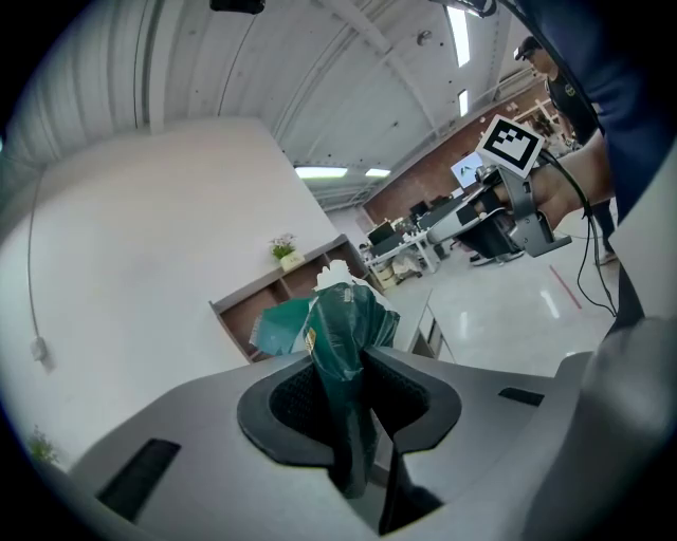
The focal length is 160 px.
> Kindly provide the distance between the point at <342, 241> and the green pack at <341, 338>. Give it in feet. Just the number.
3.3
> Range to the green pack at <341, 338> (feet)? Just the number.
0.3
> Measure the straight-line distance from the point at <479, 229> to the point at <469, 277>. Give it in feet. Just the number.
7.9
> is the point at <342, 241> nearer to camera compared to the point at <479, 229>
no
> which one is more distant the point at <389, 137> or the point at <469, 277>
point at <389, 137>
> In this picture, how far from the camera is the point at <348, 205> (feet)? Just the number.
15.5
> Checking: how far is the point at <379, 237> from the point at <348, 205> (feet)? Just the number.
7.1
